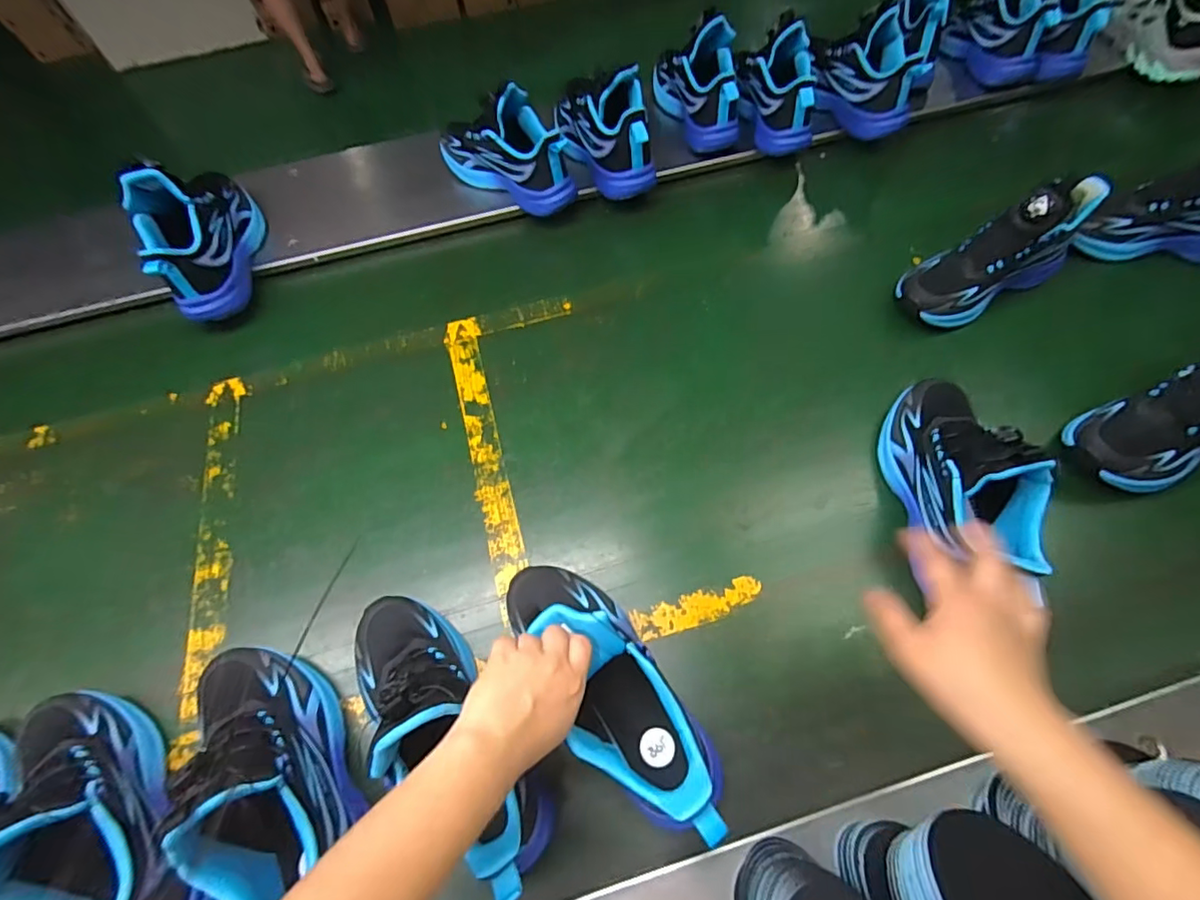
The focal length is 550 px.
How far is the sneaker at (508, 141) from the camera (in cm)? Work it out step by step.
Edges: (483, 99), (567, 206)
Real size across the line of sight: about 18.5 cm
Apparent size = sqrt((567 - 483)^2 + (206 - 99)^2) = 136 px
Depth = focal length * real size / apparent size = 550 * 18.5 / 136 = 74.8 cm
